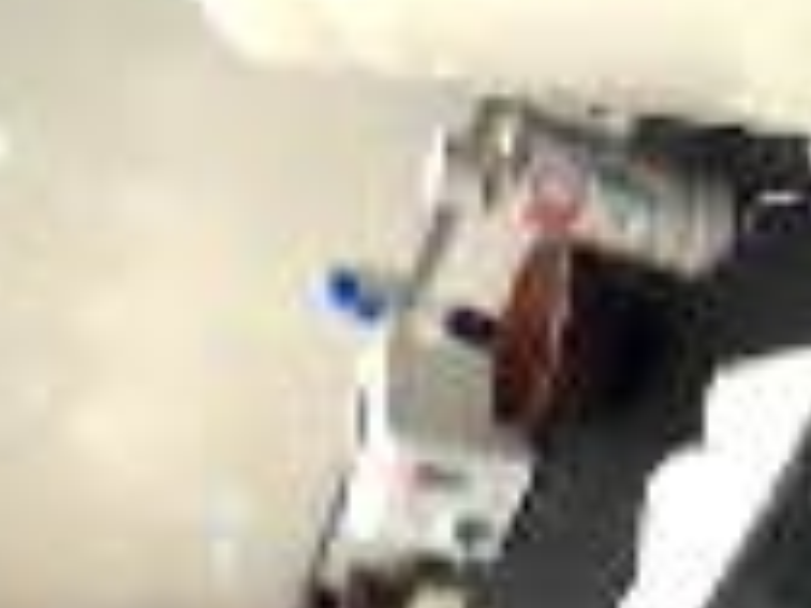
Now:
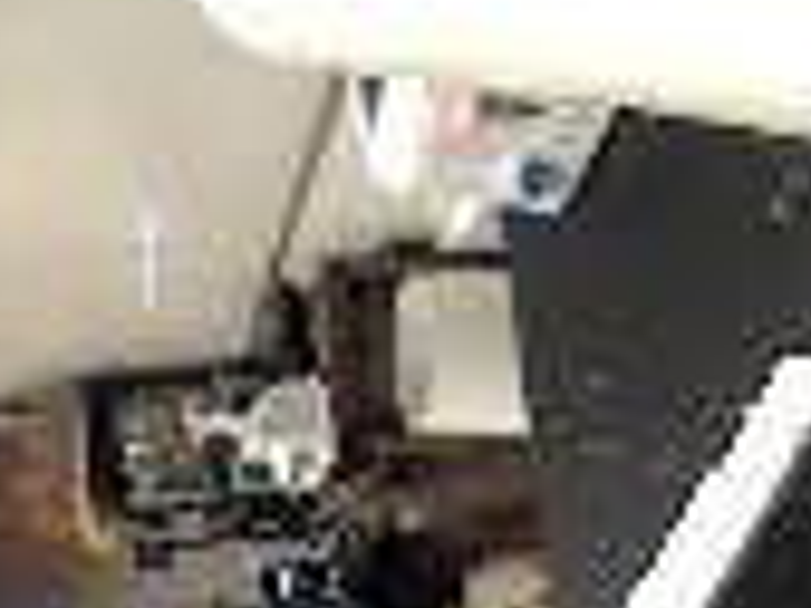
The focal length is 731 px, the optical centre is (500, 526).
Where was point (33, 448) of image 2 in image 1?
out of view
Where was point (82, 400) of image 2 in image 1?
out of view
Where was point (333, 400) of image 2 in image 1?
out of view
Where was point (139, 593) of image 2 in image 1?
out of view
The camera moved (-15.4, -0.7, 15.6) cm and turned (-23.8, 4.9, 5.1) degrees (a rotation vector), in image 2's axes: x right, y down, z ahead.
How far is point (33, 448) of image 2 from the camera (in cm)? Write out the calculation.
Match in image 1: out of view, so can't triangulate
Estimated depth: about 208.0 cm
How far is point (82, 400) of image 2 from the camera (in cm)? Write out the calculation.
Match in image 1: out of view, so can't triangulate
Estimated depth: about 212.5 cm
